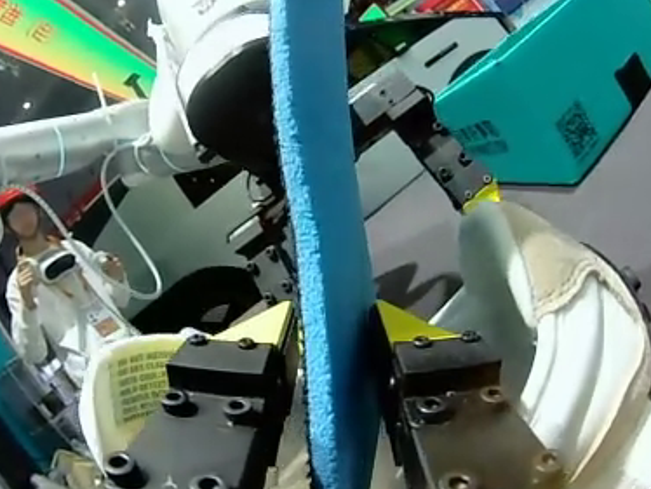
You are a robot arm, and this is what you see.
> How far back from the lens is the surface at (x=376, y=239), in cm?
70
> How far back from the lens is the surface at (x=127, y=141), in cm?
59
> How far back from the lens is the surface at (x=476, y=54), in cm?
240
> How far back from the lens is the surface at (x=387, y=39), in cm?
239
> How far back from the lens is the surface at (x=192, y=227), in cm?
258
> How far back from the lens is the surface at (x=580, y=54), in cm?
26
